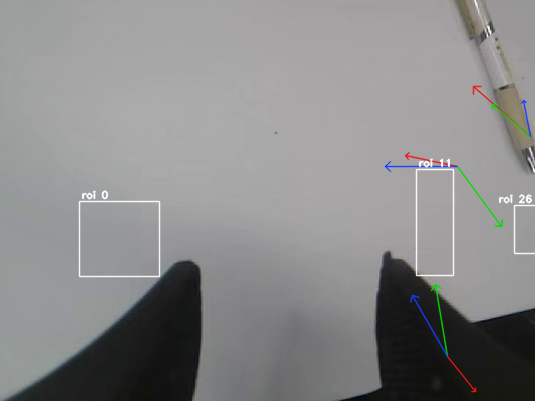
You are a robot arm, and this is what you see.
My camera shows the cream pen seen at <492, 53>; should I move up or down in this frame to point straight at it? Shift up, then it points at the cream pen seen at <492, 53>.
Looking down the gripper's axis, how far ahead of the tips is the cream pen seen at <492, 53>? 22.3 cm in the pointing direction.
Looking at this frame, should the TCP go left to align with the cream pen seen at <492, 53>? no
